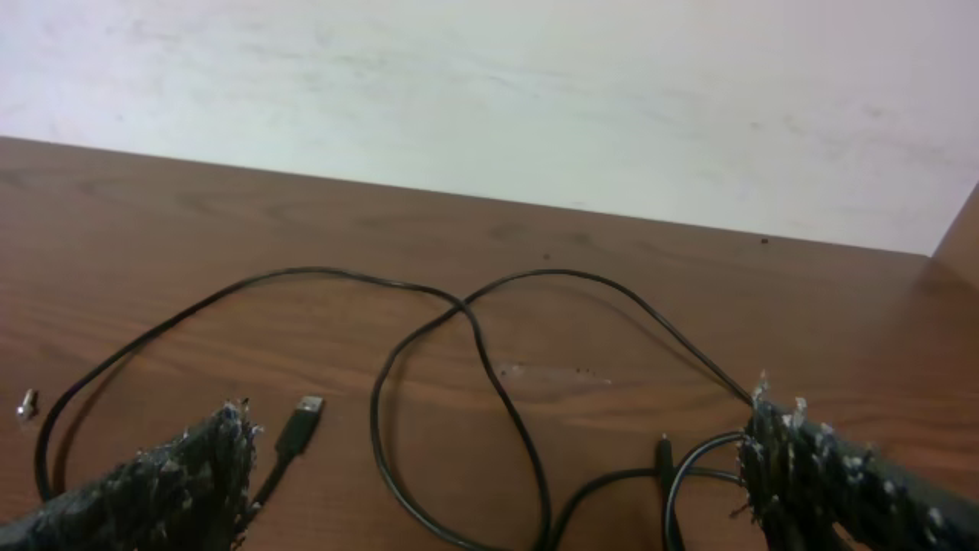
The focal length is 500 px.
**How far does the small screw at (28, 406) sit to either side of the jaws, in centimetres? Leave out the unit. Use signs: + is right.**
-26.3

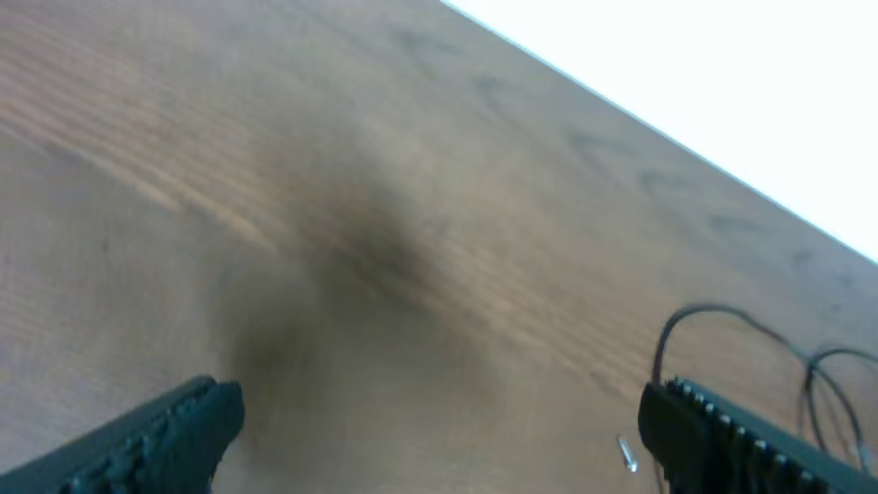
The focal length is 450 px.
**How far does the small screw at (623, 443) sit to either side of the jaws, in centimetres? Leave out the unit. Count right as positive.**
13.1

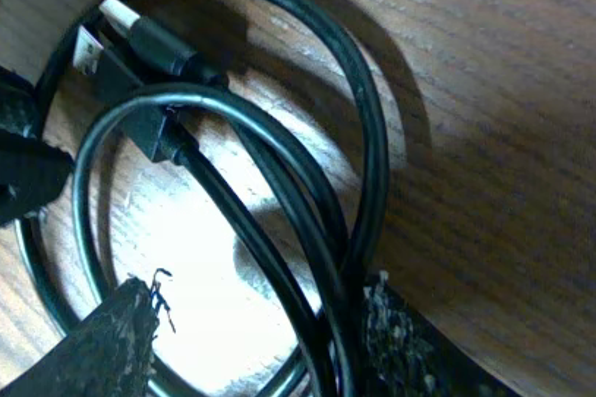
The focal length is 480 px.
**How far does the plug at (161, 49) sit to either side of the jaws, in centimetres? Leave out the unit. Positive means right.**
-1.6

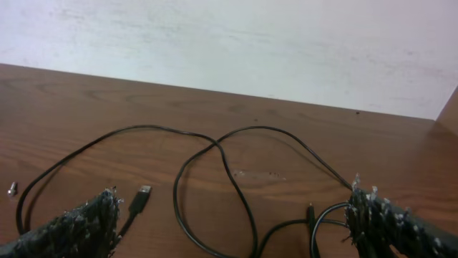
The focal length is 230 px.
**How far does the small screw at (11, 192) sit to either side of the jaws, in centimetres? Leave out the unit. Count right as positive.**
-26.1

